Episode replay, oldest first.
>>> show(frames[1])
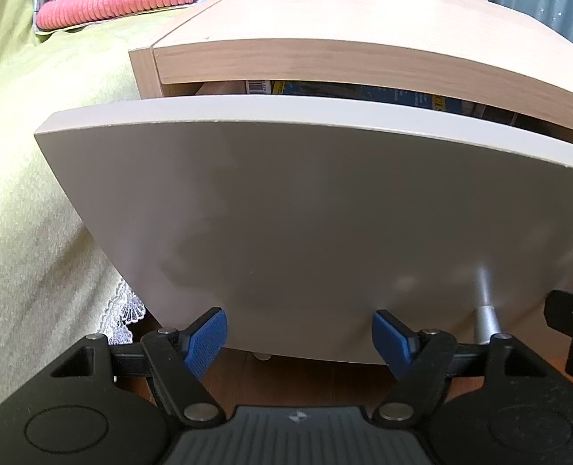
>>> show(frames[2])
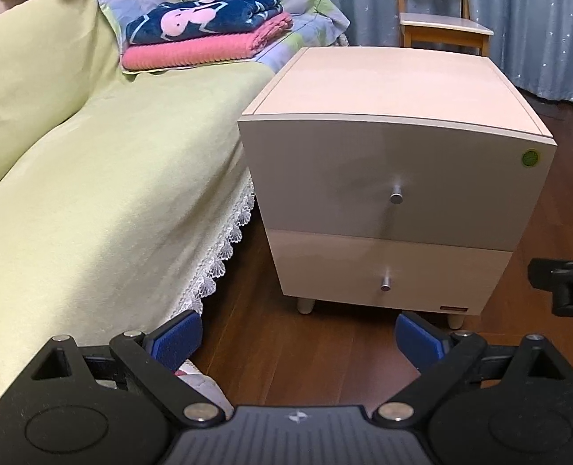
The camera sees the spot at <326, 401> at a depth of 54.6 centimetres.
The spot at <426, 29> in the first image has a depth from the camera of 15.1 centimetres.
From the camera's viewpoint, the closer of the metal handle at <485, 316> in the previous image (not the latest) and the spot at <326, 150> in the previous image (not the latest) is the spot at <326, 150> in the previous image (not the latest).
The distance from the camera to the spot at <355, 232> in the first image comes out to 11.0 centimetres.
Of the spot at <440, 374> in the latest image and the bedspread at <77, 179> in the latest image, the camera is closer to the spot at <440, 374> in the latest image.
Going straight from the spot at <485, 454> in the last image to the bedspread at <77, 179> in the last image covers 64.3 centimetres.
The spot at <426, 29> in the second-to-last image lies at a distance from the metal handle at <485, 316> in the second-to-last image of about 15.8 centimetres.
